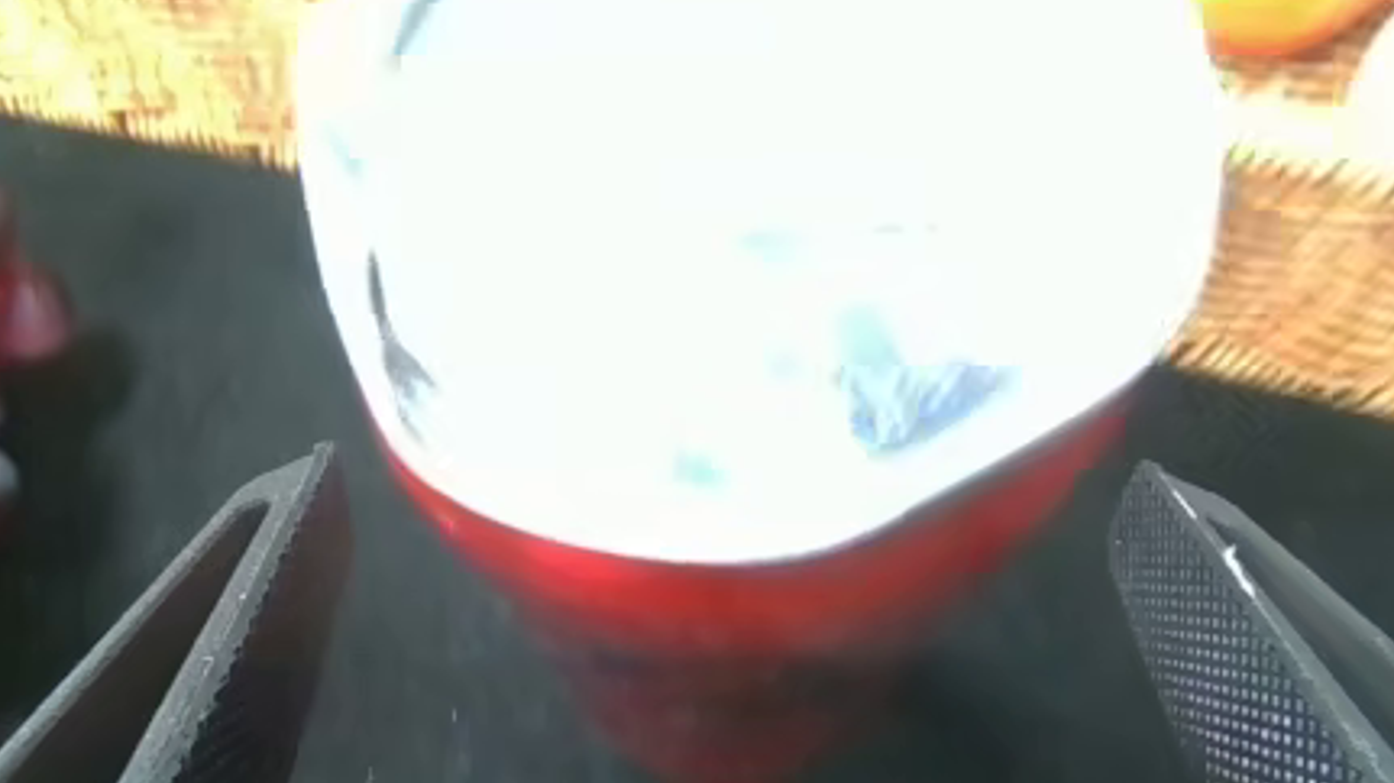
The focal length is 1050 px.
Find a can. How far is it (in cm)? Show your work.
Position in the image: (758, 373)
Endpoints: (354, 370), (1140, 370)
Size in the image = 1140 - 354 = 786 px
Physical size ≈ 4.3 cm
Distance from the camera = focal length * physical size / size in the image = 1050 * 4.3 / 786 = 5.7 cm
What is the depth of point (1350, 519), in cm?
19.7
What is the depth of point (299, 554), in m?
0.108
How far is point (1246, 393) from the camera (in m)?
0.205
